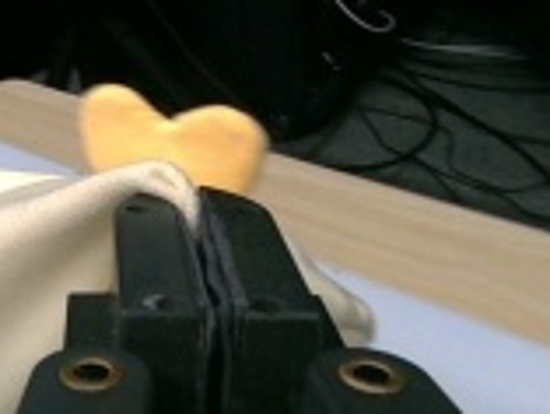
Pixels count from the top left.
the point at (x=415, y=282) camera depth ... 45.2cm
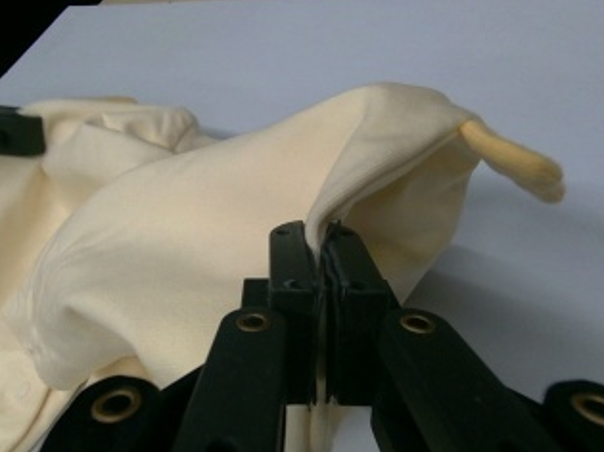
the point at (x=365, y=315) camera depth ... 7.4cm
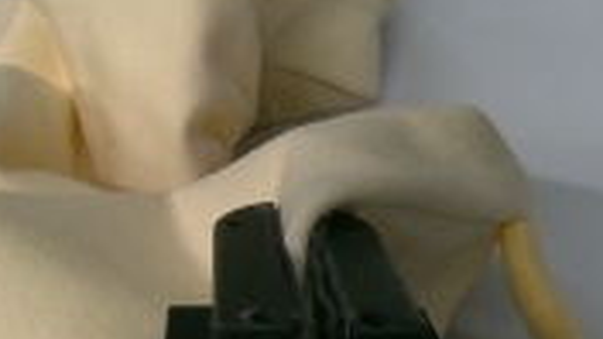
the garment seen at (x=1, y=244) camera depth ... 11.4cm
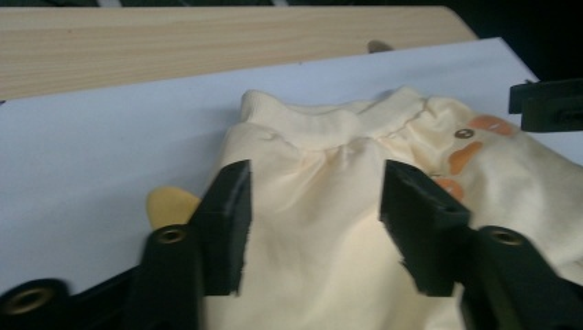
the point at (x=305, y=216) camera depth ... 16.2cm
